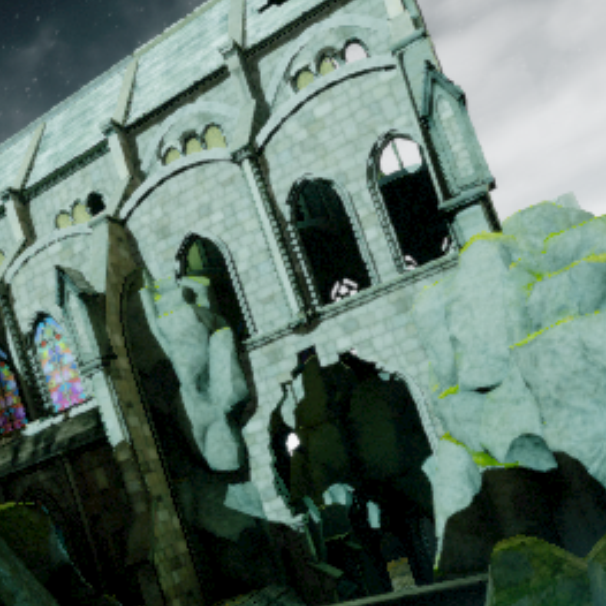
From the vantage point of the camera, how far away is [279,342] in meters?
26.5

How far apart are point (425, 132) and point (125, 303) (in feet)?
36.5

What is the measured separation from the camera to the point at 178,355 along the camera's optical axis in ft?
85.5

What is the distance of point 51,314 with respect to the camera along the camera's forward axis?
29540 millimetres

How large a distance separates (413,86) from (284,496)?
1350 centimetres

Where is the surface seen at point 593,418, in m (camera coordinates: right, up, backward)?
(5.74, -2.52, -16.67)

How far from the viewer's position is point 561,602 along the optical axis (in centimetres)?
1038

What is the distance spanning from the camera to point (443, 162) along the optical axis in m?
21.0

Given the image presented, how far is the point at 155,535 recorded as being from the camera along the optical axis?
22134mm

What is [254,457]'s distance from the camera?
86.2 feet

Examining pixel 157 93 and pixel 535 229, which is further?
pixel 157 93

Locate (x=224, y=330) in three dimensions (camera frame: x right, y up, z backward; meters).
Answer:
(-2.86, -1.03, -26.50)

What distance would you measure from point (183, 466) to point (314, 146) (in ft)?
38.7

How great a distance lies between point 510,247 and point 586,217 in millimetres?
1924

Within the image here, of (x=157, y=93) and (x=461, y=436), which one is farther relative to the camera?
(x=157, y=93)

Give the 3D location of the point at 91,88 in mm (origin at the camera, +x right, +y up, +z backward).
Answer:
(-11106, 10836, -39282)

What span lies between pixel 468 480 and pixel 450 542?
1601 mm

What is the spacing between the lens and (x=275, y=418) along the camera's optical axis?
43.2 m

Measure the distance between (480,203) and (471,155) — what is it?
1.29 metres

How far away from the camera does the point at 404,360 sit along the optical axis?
25.2 meters
